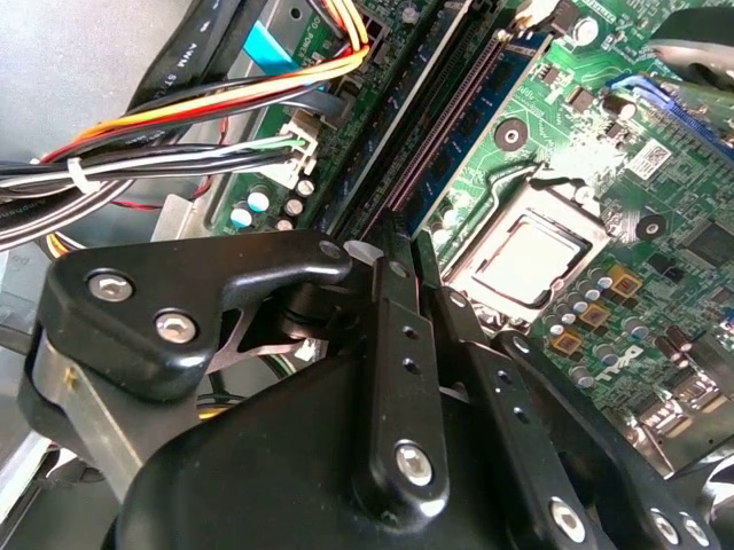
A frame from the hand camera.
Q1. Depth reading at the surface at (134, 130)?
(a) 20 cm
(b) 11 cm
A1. (b)

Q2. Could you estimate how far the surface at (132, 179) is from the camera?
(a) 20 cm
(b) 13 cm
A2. (b)

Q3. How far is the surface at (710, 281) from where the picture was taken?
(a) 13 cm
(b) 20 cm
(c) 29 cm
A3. (b)

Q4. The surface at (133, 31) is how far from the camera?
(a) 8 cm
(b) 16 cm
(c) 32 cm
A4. (b)

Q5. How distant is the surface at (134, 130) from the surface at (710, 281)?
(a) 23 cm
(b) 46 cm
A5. (a)

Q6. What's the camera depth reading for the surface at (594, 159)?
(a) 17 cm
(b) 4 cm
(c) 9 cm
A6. (a)

